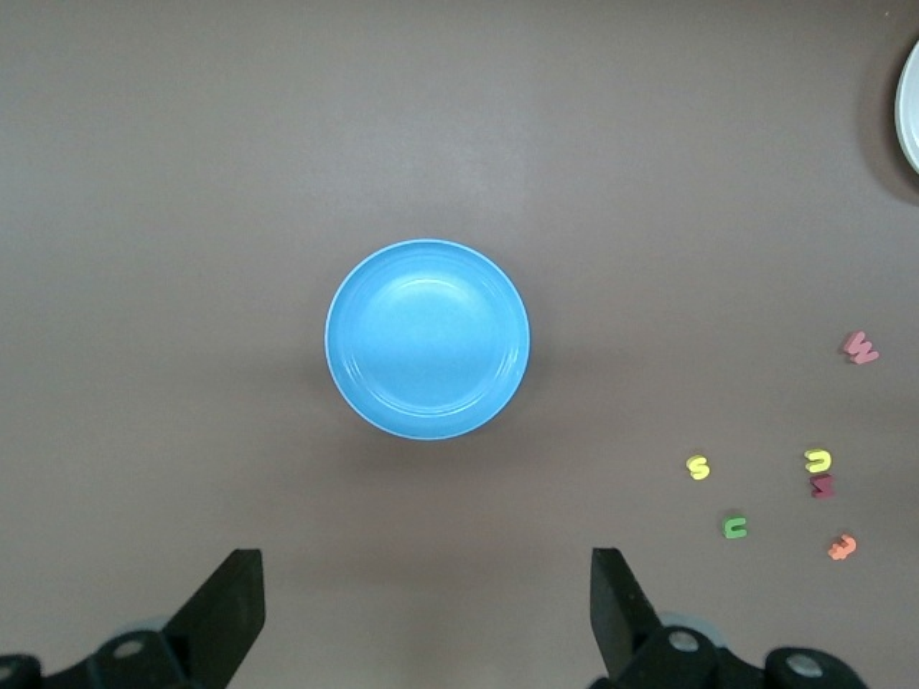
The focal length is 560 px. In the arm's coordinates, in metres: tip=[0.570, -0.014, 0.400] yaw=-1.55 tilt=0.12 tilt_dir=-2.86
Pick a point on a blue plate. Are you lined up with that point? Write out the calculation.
Blue plate: at (425, 326)
Going straight down, the gripper lands at: (440, 330)
Gap right in the picture ≈ -0.015 m
Gap up in the picture ≈ 0.004 m
Picture right, in the arm's axes = (cos(yaw), sin(yaw)) = (cos(-1.55), sin(-1.55)) = (0.021, -1.000)
Picture up, in the arm's axes = (-sin(yaw), cos(yaw)) = (1.000, 0.021)
Move = gap right × picture right + gap up × picture up = -0.015 × (0.021, -1.000) + 0.004 × (1.000, 0.021) = (0.004, 0.015) m
Goal = tip + move = (0.570, -0.014) + (0.004, 0.015) = (0.574, 0.001) m
Length of the move = √(0.004² + 0.015²) = 0.016 m
Lined up (within 0.02 m)? 0.016 < 0.02, so yes
